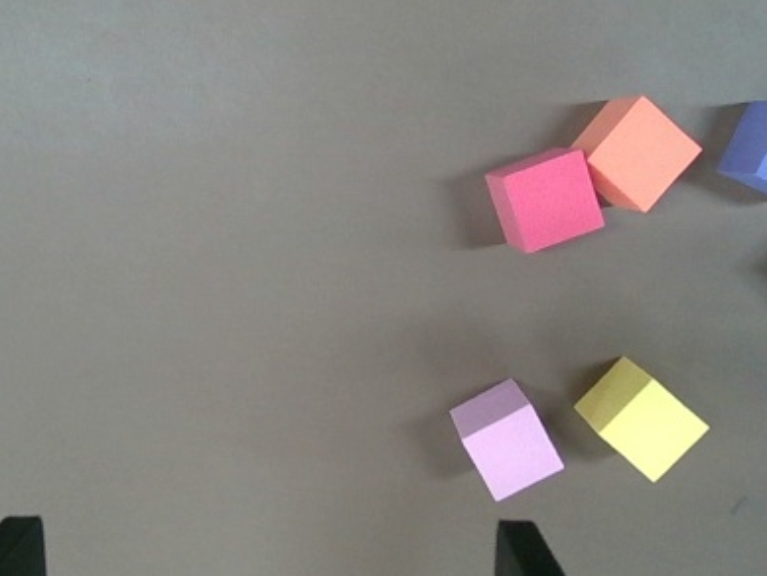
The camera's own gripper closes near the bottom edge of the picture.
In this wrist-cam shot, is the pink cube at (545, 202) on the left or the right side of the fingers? right
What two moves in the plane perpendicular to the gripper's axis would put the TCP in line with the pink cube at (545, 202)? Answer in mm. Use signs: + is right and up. [175, 80]
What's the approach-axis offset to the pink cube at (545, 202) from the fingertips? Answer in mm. 399
